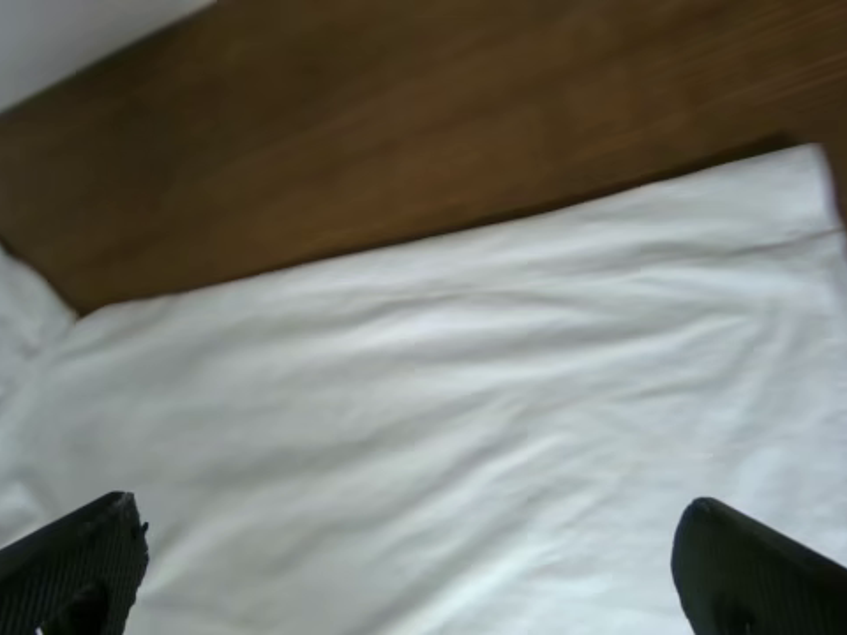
Report the distance the white cloth at column 417, row 429 lies ahead of the fingertips along the gripper's heading. Give it in m. A rough figure will do.
approx. 0.18 m
